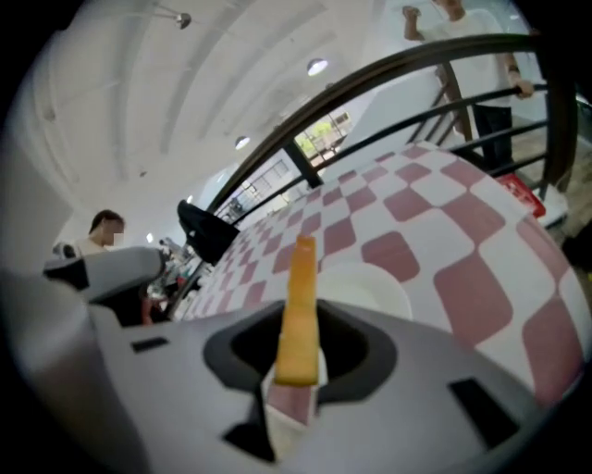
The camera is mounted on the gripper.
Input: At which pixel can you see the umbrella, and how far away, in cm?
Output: I don't see any umbrella in this image.
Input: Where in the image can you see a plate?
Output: x=375, y=289
